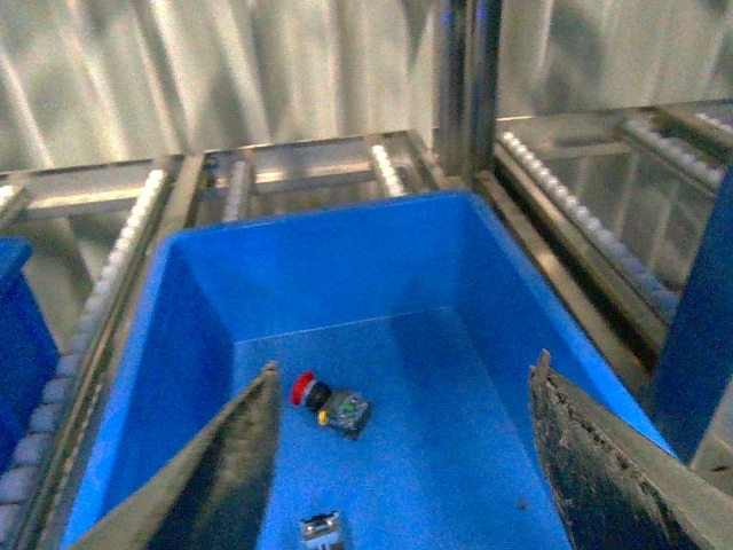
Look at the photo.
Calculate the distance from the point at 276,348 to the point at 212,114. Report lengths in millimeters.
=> About 602 mm.
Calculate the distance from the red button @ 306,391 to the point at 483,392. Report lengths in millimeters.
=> About 196 mm.
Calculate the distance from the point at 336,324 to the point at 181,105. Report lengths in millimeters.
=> About 625 mm.
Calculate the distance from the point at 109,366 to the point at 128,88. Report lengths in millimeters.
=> About 612 mm.
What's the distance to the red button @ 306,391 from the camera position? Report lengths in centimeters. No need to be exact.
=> About 47 cm.
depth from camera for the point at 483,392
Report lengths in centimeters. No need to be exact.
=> About 51 cm.
